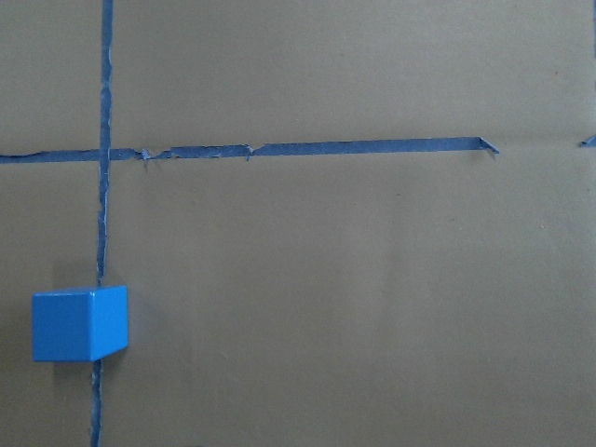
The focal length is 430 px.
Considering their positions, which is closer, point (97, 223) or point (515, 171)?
point (515, 171)

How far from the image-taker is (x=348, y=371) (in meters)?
0.331

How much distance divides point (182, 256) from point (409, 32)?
0.837 ft

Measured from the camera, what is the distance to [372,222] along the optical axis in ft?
1.099

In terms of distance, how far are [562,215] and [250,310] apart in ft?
0.809

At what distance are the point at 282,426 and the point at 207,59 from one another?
0.992 ft

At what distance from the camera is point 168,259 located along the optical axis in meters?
0.354

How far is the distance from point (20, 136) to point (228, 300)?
0.234 m

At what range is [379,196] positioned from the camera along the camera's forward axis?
335mm

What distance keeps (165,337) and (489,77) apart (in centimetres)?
32.7

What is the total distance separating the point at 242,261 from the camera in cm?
34.6

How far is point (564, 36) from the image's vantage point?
32.4 cm

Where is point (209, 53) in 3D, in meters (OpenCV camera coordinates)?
(-0.074, -0.140, 0.359)

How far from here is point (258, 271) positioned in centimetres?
34.4

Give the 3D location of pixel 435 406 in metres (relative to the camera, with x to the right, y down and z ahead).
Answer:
(0.102, 0.138, 0.322)

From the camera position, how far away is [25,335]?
0.366 meters

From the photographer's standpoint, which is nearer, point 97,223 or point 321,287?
point 321,287

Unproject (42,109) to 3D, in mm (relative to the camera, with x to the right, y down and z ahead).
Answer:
(-224, -98, 375)

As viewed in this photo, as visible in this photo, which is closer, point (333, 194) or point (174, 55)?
point (333, 194)

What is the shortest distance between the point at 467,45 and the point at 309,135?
0.140 meters

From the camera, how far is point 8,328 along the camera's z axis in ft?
1.208
